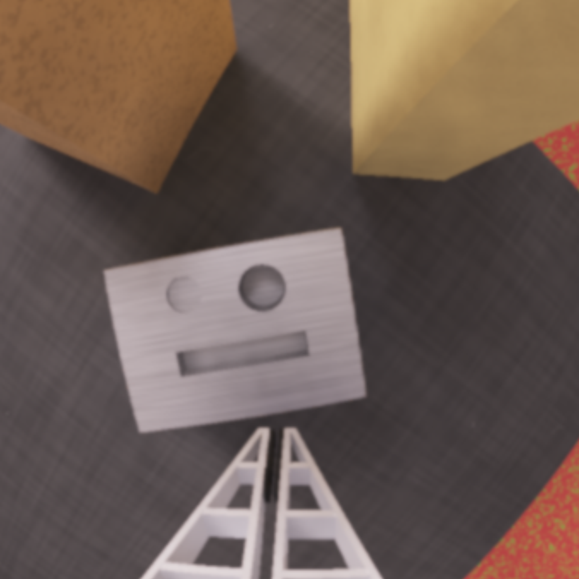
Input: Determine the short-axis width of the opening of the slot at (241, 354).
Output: 9 mm
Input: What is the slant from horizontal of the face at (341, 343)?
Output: 0 degrees
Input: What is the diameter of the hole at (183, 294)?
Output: 12 mm
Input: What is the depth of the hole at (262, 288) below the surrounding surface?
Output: 21 mm
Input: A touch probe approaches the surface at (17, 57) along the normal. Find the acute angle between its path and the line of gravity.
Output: 90 degrees
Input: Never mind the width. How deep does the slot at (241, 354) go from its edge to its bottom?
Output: 10 mm
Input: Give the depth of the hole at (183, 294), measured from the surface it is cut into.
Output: 3 mm
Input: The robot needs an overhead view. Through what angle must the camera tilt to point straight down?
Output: 4 degrees
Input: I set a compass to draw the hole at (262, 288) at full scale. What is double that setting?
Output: 15 mm
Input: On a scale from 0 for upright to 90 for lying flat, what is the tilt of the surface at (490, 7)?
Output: 0 degrees
